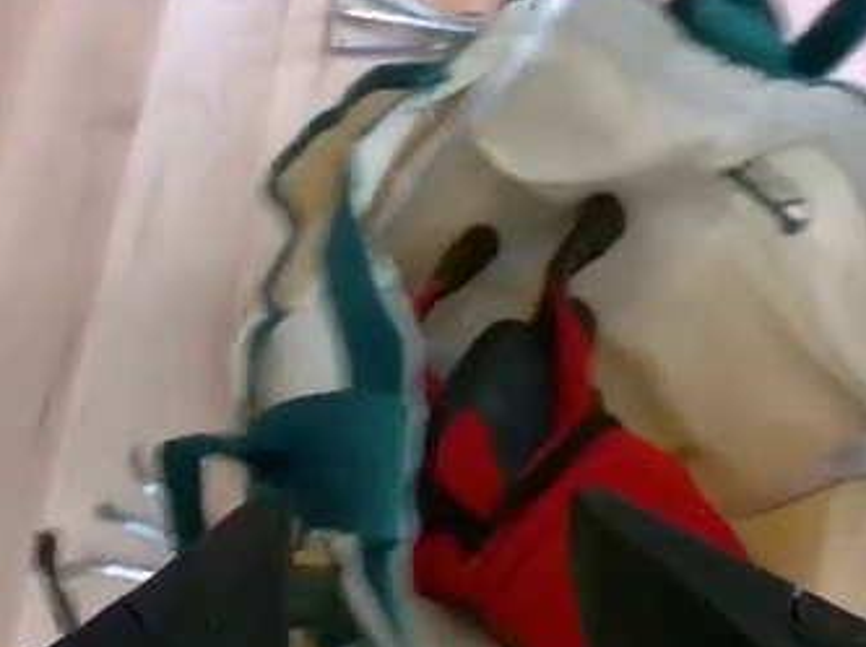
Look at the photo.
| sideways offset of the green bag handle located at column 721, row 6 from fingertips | 7 cm to the right |
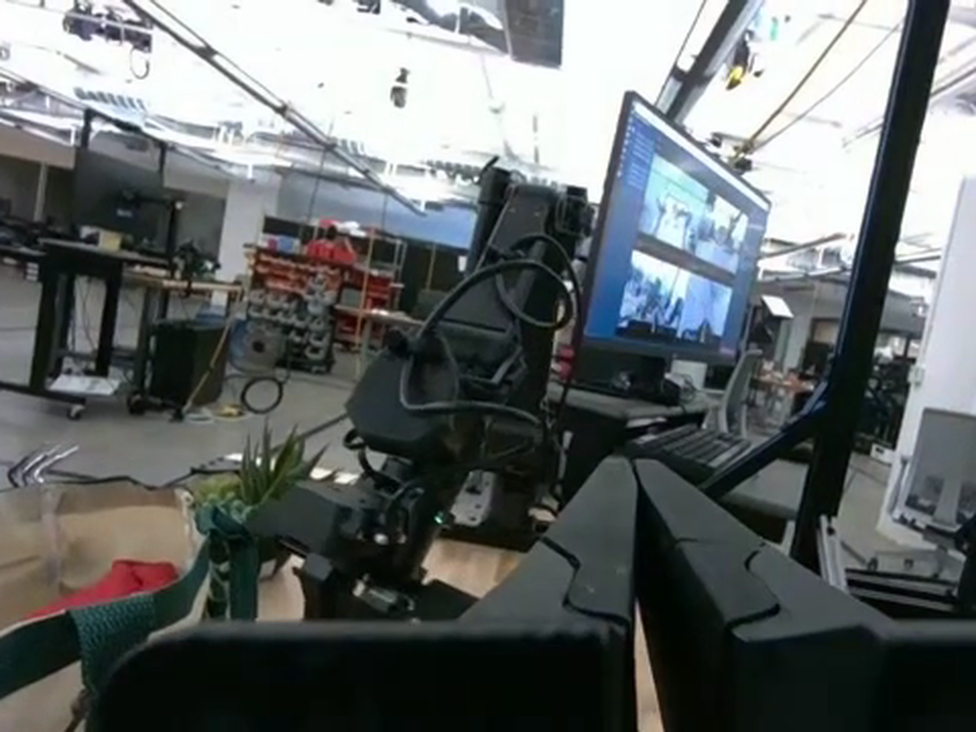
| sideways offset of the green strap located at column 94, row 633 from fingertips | 17 cm to the left |
